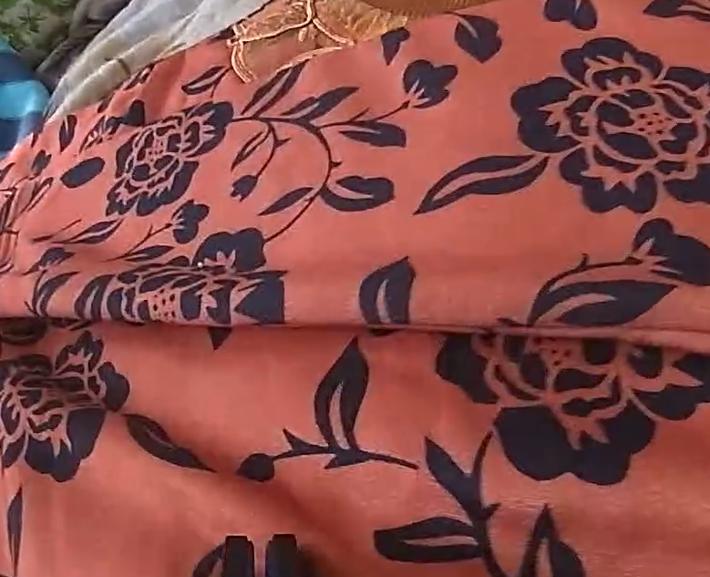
<question>depth from camera for the point at (484, 465)</question>
<answer>11.4 centimeters</answer>
<question>Please estimate how far the point at (66, 566) lies from the point at (325, 141).</question>
<answer>16.4 centimeters</answer>
<question>Give me the range from the camera to the point at (66, 566).</question>
<answer>12.7 centimeters</answer>
<question>Depth reading at the point at (416, 72)?</question>
<answer>19.6 centimeters</answer>
<question>farther from camera: the point at (325, 141) or the point at (665, 70)?</question>
<answer>The point at (325, 141)</answer>
